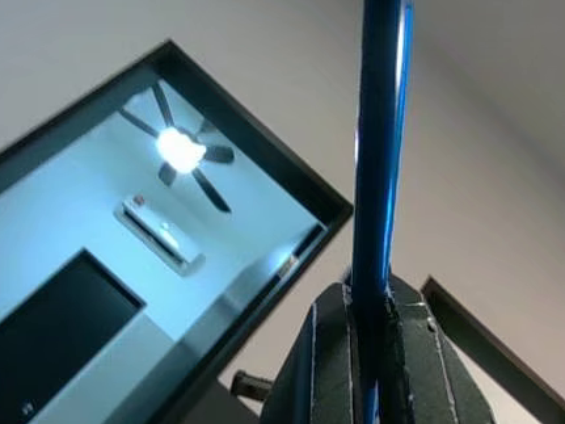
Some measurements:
The z-distance from the camera to the spot at (379, 260) is 8.6 cm.
The 3D distance between the spot at (379, 260) and the spot at (395, 313) comes to 0.9 cm.
The spot at (395, 313) has a depth from the camera of 8.4 cm.
The depth of the spot at (401, 87) is 7.9 cm.
